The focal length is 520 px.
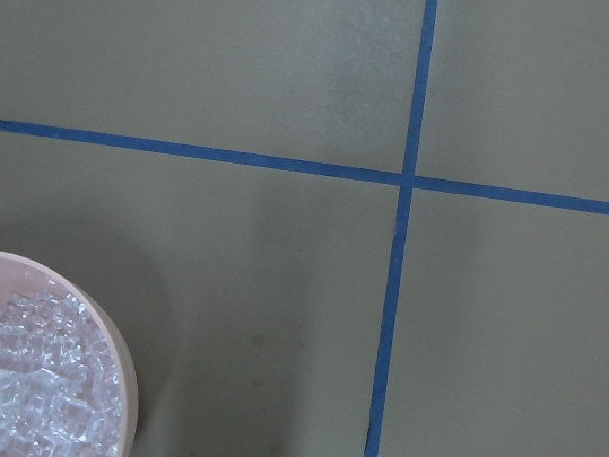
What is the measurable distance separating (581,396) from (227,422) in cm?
26.3

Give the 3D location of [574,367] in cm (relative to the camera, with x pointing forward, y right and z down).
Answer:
(38.4, 20.1, 10.4)

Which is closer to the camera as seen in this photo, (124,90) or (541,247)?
(541,247)

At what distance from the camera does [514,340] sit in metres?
0.39

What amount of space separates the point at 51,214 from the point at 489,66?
1.237 feet

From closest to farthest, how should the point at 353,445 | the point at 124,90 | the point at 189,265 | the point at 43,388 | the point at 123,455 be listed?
the point at 123,455 → the point at 43,388 → the point at 353,445 → the point at 189,265 → the point at 124,90

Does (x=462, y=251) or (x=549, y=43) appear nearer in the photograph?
(x=462, y=251)

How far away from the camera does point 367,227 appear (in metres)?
0.41

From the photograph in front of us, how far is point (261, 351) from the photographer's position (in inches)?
15.65

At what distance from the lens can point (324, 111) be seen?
429 mm

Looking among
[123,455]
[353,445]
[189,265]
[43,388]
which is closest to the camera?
[123,455]

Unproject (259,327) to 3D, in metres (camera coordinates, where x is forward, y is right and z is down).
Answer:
(0.401, -0.035, 0.076)

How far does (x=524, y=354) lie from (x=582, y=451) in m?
0.08

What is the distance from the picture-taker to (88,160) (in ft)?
1.42

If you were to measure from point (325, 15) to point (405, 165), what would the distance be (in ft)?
0.48

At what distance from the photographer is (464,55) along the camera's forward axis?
43.2 centimetres

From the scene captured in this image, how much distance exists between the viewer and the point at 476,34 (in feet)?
1.43

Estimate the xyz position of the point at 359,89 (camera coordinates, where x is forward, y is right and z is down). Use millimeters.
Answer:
(431, 46, -114)

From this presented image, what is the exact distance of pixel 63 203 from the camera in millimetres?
426

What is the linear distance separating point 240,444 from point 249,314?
0.10 m

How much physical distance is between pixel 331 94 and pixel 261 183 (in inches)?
3.71

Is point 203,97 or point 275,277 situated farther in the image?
point 203,97

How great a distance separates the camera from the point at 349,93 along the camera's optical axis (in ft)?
1.41
